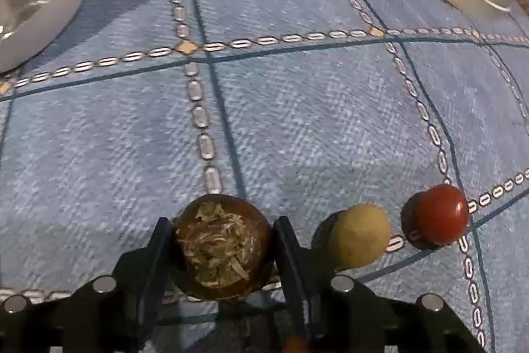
In standard pixel coordinates, does the dried calyx have a larger x-coordinate than the yellow-green fruit at [359, 235]?
Answer: no
Which way should the yellow-green fruit at [359, 235] slide to reach the farther side edge of the photo, left or right?
Answer: left
From the camera's viewpoint, would 'go left of the dried calyx' be a good hint for finding the red fruit at [441, 221]?
Answer: no
